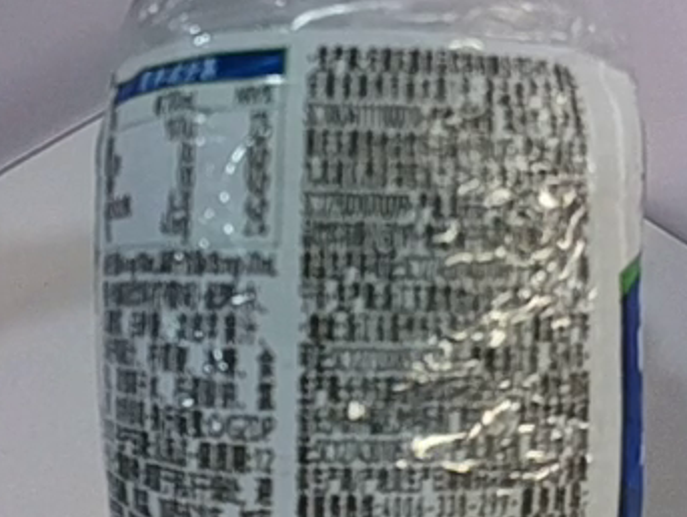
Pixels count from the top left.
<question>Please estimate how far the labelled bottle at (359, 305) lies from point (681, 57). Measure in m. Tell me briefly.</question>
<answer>0.513 m or so.</answer>
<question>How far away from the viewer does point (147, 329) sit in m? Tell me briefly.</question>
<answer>Roughly 0.060 m from the viewpoint.</answer>
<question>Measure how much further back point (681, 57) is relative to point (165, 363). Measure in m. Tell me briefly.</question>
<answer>Point (681, 57) sits 0.411 m further back.</answer>
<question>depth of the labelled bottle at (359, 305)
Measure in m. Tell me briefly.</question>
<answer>Looks like 0.058 m.</answer>
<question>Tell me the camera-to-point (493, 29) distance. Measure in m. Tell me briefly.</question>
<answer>Maybe 0.062 m.</answer>
